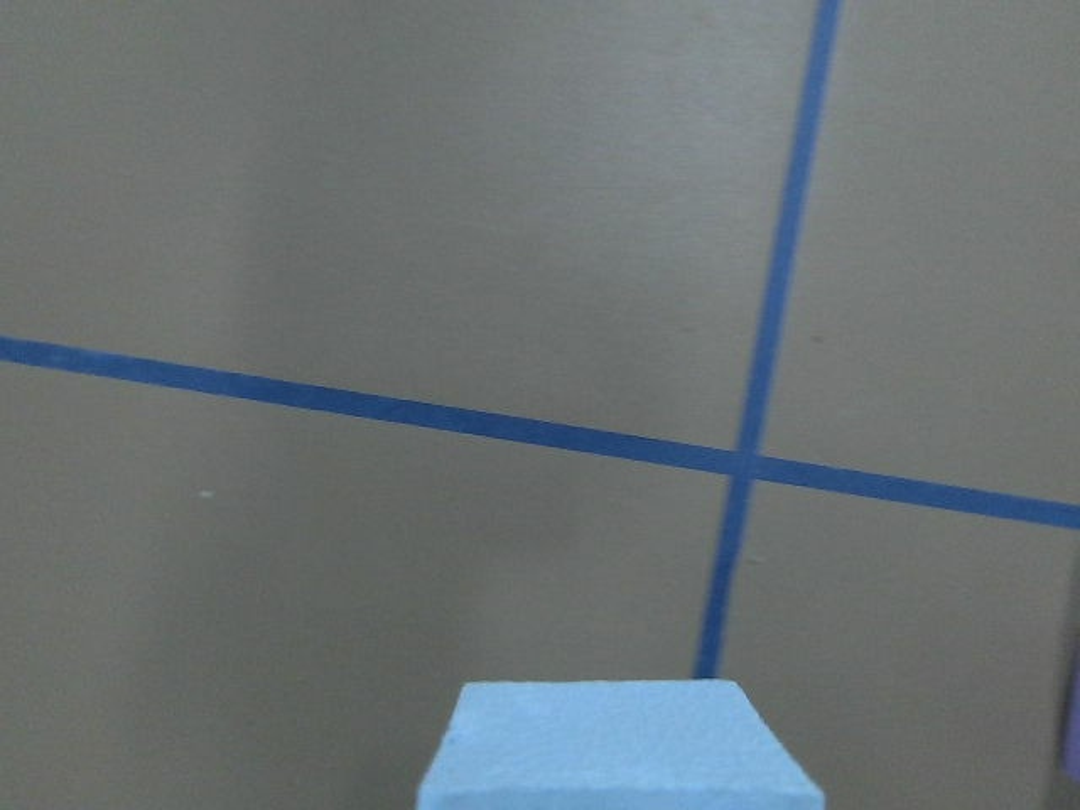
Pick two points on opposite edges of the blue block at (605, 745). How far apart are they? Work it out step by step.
True size ≈ 5.6 cm
Edge pixels: (441, 745), (780, 745)
Size in pixels = 780 − 441 = 339 px
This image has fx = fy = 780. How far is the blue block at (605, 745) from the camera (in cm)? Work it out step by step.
Depth = focal length × true size / size in pixels = 780 × 5.6 / 339 = 12.9 cm
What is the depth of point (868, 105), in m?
0.335
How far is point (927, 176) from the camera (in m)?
0.335
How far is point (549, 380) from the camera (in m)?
0.323
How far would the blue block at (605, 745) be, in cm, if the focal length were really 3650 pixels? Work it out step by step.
Depth = focal length × true size / size in pixels = 3650 × 5.6 / 339 = 60.3 cm
